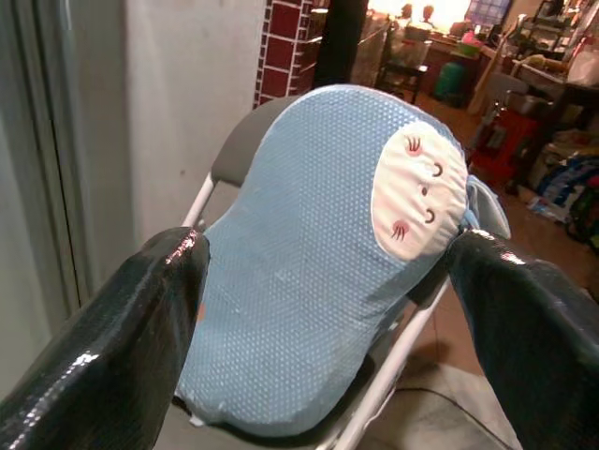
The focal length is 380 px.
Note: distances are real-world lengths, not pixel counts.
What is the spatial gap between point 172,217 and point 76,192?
215 millimetres

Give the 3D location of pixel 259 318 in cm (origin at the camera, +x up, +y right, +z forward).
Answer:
(-12.6, -5.1, 48.5)

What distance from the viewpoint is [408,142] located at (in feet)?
1.53

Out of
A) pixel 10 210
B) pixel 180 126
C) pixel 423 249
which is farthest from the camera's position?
pixel 180 126

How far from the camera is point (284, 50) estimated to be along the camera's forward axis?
26.33 inches

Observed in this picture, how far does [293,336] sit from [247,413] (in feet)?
0.34

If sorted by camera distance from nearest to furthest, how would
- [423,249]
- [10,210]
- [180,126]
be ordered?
[423,249] → [10,210] → [180,126]

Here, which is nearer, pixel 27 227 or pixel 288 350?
pixel 288 350

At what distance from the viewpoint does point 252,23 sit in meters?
0.68

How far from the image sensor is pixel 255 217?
0.53 metres

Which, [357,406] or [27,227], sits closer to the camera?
[357,406]

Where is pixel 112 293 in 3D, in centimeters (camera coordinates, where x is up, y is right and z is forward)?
(-1.3, -3.3, 6.6)

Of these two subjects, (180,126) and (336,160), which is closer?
(336,160)

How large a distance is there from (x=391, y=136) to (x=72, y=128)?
607 mm

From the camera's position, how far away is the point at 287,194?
0.52 metres

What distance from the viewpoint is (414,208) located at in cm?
45.3

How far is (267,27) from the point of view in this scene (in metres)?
0.66

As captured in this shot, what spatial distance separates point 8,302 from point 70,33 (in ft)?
1.63

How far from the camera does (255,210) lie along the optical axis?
53.3 cm

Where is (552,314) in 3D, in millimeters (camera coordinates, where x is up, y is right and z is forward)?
(-16, 44, 65)

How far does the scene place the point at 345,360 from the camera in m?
0.46

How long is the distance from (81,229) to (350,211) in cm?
64.5

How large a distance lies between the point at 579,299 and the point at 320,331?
418 millimetres
